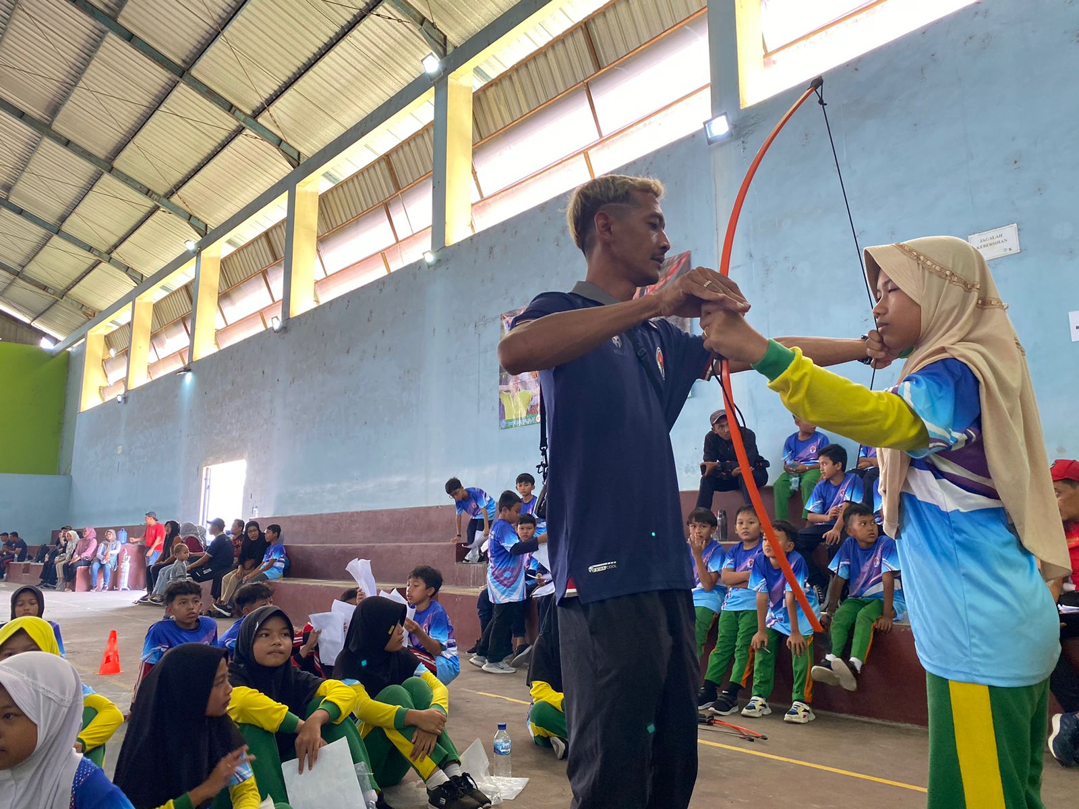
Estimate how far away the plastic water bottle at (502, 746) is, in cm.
305.5
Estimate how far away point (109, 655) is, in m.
5.438
